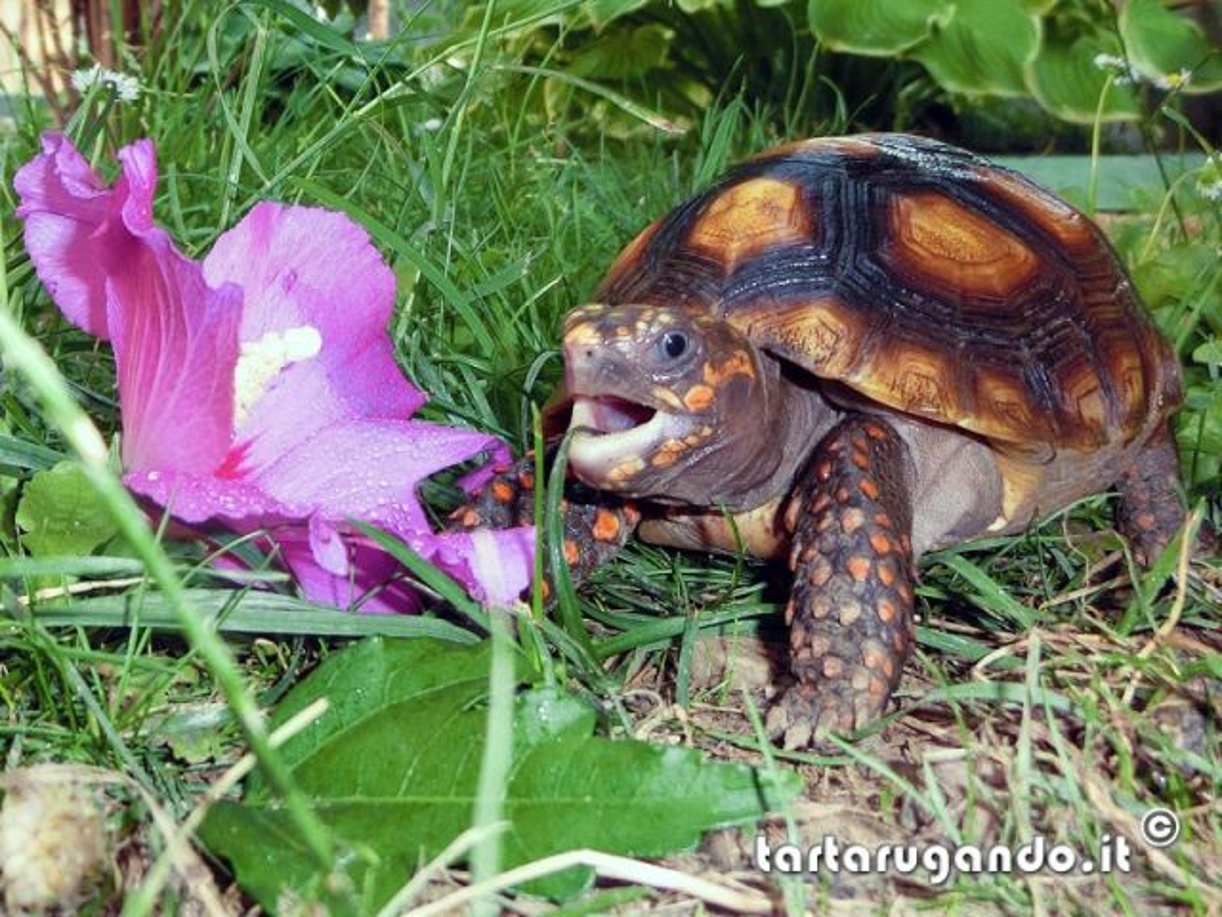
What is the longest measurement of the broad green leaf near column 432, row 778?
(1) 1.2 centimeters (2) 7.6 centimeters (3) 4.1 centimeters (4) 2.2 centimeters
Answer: (2)
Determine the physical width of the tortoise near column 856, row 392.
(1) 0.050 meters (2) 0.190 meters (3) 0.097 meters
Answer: (3)
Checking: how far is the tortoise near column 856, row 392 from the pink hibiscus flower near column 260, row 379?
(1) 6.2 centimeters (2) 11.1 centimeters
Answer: (2)
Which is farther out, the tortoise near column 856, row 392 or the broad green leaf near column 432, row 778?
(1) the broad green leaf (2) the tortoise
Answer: (2)
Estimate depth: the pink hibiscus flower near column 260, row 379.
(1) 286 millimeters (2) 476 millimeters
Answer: (1)
